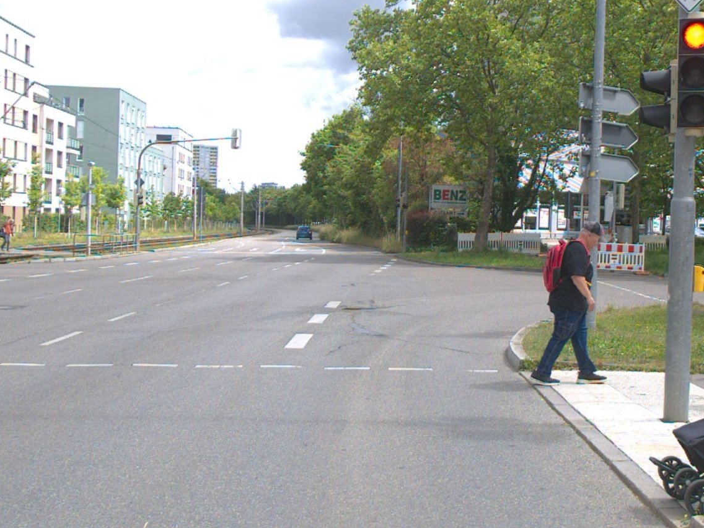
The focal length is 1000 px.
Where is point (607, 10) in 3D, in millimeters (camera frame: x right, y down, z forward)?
(3576, -3390, 13765)

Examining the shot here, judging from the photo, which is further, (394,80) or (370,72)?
(370,72)

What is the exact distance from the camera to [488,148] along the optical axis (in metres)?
46.3

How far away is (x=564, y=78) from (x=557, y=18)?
2460 millimetres

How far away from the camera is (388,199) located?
193ft

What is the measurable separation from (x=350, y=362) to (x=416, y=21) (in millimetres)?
36217

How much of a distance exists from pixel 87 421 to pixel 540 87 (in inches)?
1301

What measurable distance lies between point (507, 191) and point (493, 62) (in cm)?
1155

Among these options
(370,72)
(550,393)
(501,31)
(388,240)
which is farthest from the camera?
(388,240)

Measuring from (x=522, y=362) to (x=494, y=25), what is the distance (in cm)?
3050

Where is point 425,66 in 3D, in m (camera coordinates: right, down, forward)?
(3.16, -8.10, 42.58)

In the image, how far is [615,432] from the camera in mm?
7500

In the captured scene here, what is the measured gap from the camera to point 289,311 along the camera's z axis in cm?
1755

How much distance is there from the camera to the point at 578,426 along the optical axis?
782cm

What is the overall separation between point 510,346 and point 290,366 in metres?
3.42

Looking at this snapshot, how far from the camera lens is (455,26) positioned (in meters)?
42.3

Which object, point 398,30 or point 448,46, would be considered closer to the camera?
point 448,46

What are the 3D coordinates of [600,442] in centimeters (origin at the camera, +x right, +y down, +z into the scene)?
(179, 122, 716)

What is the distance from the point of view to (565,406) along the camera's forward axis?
858 cm

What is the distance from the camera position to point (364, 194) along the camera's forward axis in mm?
74213

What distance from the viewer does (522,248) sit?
48.4 m

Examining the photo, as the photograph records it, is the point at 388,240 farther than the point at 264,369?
Yes

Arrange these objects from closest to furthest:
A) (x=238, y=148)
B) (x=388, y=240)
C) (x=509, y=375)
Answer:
(x=509, y=375)
(x=238, y=148)
(x=388, y=240)
